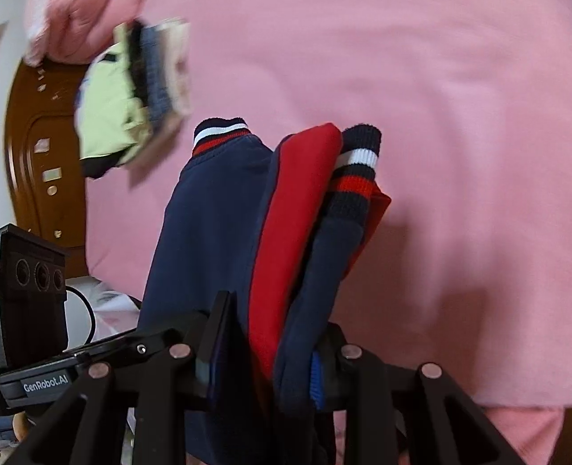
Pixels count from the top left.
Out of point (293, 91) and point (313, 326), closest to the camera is point (313, 326).
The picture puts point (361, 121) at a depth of 22.6 cm.
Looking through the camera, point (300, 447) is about 8.6 cm away.
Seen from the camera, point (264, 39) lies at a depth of 29.0 cm.
